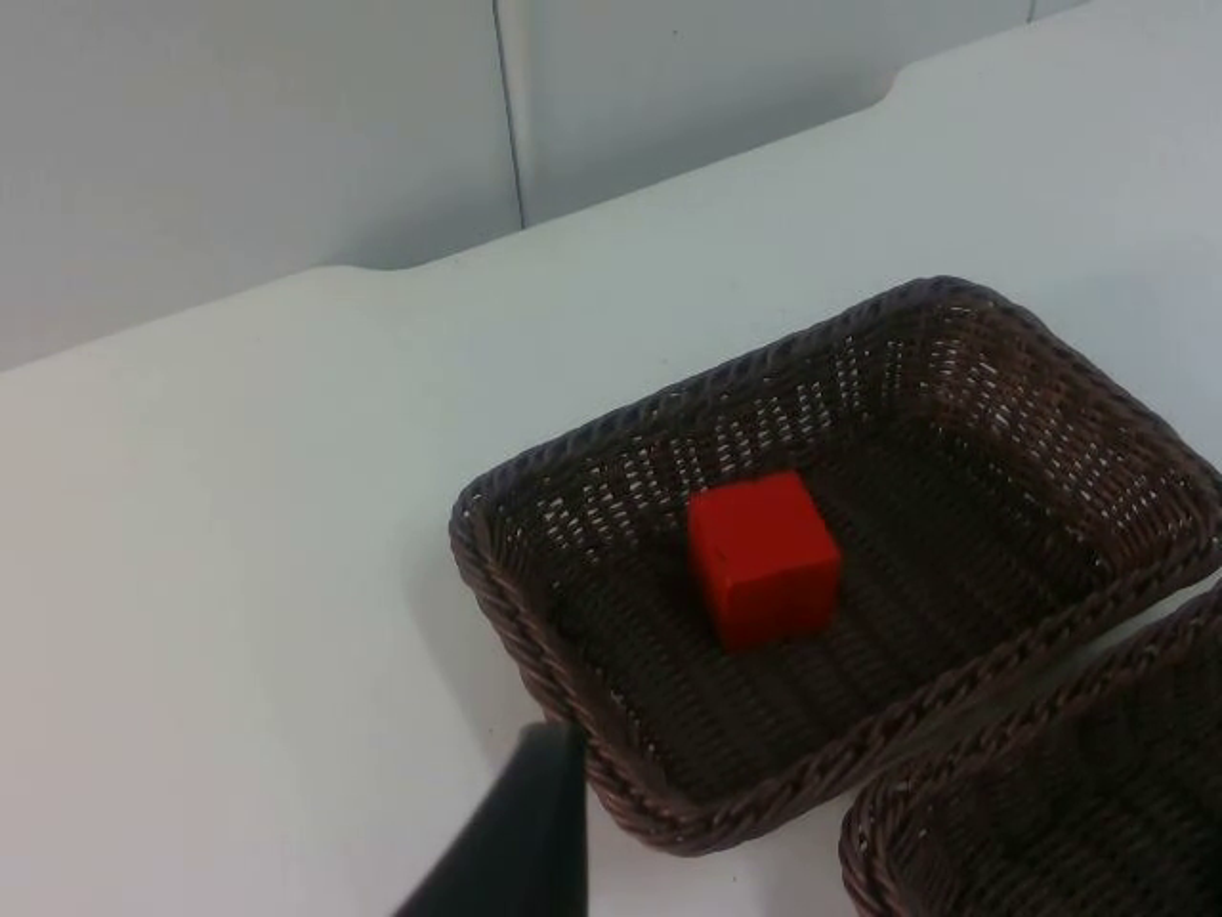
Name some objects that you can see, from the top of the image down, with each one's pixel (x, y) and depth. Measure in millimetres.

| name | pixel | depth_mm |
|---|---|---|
| brown wicker basket | [995, 503] | 554 |
| red cube | [766, 562] | 470 |
| brown wicker basket | [1102, 797] | 461 |

